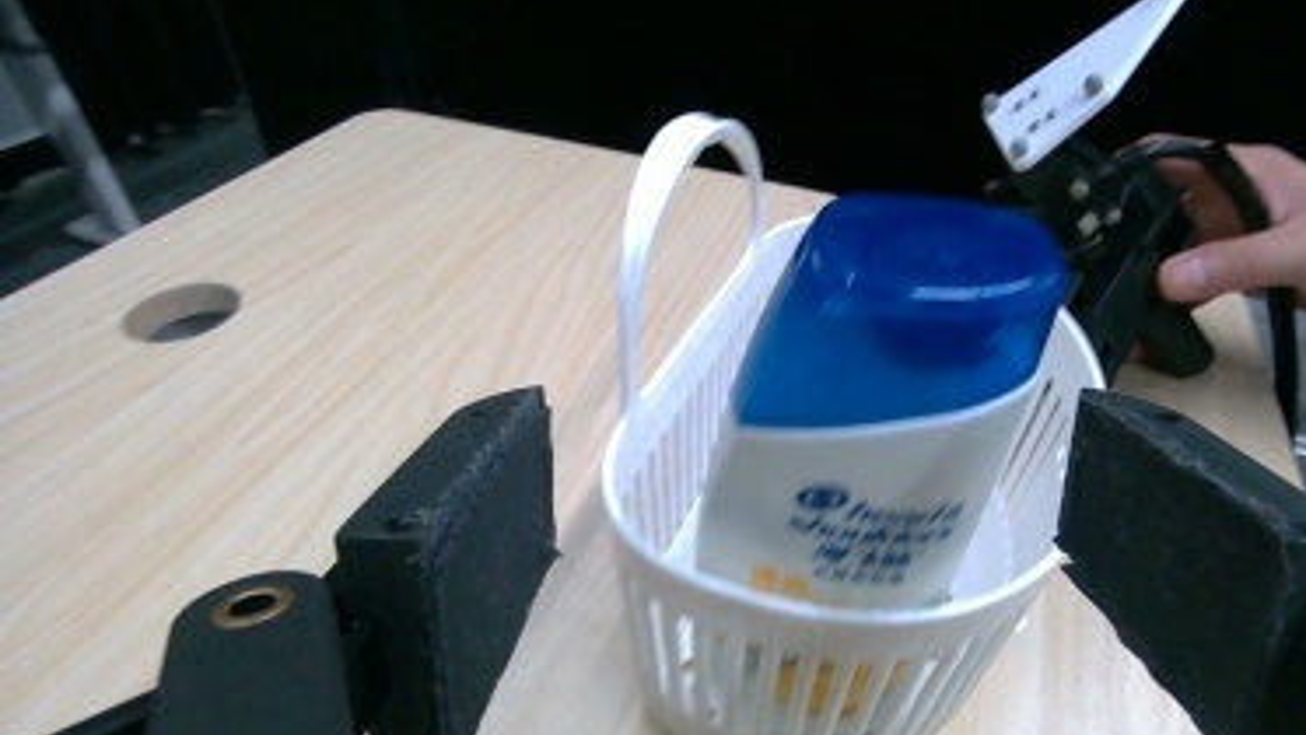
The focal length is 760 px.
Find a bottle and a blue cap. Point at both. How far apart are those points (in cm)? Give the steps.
Bottle: at (873, 418), depth ≈ 13.1 cm
Blue cap: at (905, 323), depth ≈ 11.9 cm
Difference in the image plane ≈ 1.6 cm
Depth difference = 13.1 - 11.9 = 1.2 cm
Total distance = sqrt(difference in the image plane^2 + depth difference^2) = sqrt(1.6^2 + 1.2^2) = 2.0 cm
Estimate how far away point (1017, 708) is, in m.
0.243
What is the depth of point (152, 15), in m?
1.728
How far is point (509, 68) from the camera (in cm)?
128.0
